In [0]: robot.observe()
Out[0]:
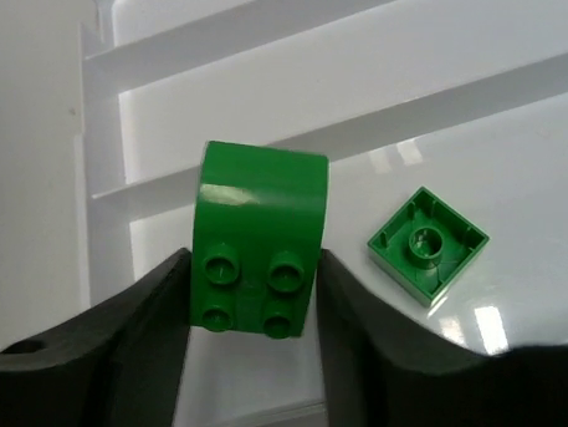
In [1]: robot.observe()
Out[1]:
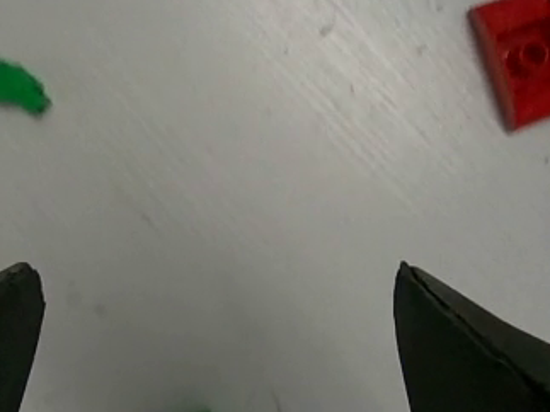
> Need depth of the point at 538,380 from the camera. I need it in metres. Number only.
0.085
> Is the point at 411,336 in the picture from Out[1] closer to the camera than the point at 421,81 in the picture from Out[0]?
Yes.
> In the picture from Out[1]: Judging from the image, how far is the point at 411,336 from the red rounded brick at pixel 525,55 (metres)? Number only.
0.221
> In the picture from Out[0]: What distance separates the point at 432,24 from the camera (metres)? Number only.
0.243
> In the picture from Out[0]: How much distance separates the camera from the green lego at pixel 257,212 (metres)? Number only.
0.121
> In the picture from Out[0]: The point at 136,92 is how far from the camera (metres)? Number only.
0.269
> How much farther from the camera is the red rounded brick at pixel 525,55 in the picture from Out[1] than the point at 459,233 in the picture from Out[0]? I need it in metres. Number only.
0.127
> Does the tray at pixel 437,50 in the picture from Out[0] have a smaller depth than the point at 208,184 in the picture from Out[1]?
Yes.
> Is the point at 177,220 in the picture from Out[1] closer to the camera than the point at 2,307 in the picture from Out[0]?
No.
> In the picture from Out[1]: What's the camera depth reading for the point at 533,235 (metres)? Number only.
0.335
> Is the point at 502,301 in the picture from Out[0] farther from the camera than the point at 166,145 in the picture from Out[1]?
No.
